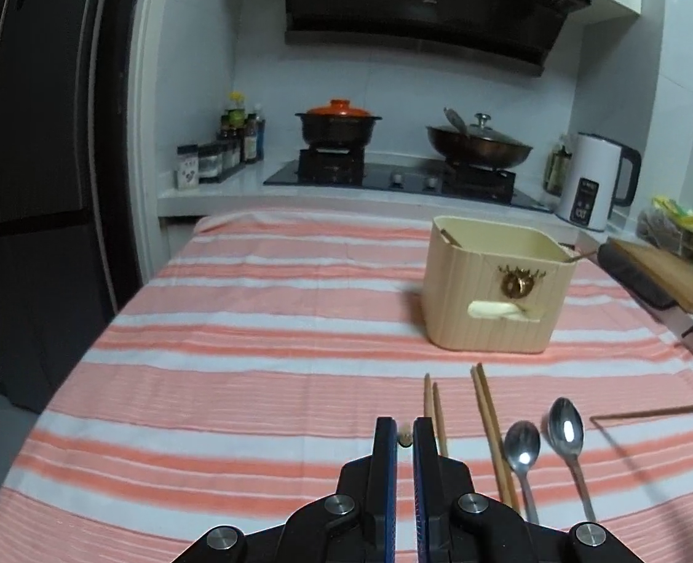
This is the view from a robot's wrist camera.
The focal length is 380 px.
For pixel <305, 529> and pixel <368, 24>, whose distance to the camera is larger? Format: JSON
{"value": "pixel <368, 24>"}
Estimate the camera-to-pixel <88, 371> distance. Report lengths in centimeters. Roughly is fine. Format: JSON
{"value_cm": 36}
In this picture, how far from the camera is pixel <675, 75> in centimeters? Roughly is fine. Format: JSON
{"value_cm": 66}
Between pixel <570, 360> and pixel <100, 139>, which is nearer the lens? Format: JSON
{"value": "pixel <570, 360>"}
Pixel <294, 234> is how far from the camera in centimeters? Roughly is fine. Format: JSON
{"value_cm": 74}
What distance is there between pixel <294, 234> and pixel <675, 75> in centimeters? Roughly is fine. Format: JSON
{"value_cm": 114}
